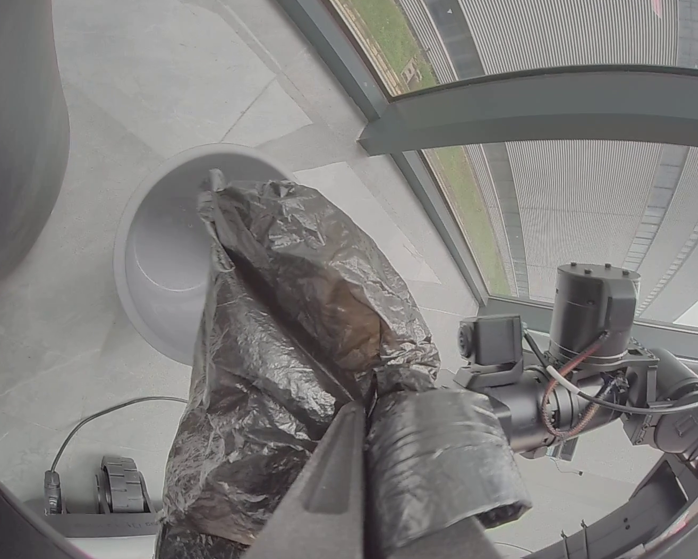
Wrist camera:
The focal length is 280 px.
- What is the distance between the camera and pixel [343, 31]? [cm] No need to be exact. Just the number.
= 52
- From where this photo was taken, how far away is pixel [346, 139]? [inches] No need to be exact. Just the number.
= 27
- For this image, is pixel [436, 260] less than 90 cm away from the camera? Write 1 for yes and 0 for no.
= 0
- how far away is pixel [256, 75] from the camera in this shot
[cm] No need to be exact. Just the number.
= 46
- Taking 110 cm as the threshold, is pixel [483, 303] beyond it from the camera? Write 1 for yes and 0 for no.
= 1
